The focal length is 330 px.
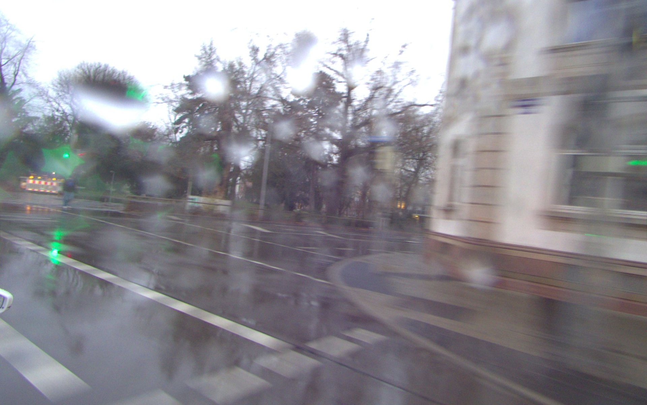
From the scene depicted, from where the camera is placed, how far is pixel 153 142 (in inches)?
1096

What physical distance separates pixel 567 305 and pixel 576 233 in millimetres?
1515

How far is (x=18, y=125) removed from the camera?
33691 mm

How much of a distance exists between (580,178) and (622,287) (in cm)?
233

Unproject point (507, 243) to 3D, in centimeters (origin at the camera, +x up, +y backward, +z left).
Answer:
(-73, -795, -436)

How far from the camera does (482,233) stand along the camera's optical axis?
8.19 meters

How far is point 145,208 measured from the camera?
20.7m

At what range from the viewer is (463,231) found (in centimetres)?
884

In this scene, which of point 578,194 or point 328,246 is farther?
point 328,246

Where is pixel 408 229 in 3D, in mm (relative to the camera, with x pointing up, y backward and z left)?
(-1740, -33335, -8402)

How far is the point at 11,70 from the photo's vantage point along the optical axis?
3752 cm

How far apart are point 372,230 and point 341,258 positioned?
19.0 m

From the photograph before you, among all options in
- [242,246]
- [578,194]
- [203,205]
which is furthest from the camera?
[203,205]

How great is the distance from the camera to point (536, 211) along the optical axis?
7.71 metres

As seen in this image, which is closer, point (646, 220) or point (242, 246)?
point (646, 220)

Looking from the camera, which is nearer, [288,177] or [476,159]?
[476,159]

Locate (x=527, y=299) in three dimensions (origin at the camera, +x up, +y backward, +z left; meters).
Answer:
(-1.86, -7.28, -4.44)

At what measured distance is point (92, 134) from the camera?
163ft

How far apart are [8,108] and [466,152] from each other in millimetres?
46119

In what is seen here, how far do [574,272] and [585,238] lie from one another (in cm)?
75

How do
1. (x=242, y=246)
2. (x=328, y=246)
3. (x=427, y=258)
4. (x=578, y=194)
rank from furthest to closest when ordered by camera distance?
1. (x=328, y=246)
2. (x=427, y=258)
3. (x=242, y=246)
4. (x=578, y=194)

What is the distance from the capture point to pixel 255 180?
42649mm

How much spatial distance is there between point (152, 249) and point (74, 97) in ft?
153
